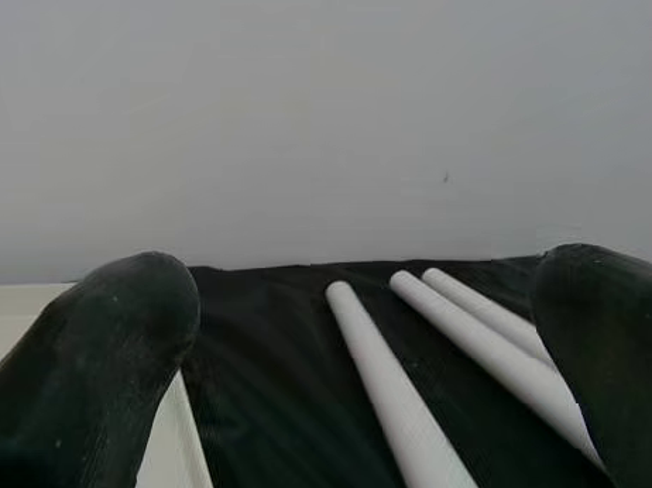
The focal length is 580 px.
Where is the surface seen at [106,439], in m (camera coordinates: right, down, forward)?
(-0.026, 0.024, 0.069)

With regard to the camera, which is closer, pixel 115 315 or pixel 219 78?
pixel 115 315

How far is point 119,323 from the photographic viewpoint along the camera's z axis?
73 millimetres

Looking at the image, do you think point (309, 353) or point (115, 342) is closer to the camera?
point (115, 342)

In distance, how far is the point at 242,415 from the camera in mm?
400

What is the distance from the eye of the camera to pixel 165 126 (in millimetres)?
544

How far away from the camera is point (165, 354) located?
0.088 meters

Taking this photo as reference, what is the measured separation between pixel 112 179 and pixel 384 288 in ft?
0.995

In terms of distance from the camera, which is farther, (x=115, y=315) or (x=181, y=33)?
(x=181, y=33)

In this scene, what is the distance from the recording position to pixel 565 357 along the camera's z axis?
0.305 feet

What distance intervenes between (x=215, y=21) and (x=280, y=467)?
394mm

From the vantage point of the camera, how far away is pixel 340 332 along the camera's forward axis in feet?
1.732

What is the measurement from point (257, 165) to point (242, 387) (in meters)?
0.254

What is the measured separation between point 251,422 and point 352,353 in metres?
0.114

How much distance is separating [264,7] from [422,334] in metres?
0.344

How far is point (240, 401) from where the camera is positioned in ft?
1.360

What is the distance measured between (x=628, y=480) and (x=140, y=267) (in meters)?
0.076

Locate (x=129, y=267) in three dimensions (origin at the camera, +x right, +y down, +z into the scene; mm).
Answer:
(-30, 4, 89)

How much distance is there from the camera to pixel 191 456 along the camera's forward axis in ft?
1.142

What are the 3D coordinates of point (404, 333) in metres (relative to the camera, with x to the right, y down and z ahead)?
(0.072, 0.082, 0.533)

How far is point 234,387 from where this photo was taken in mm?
431
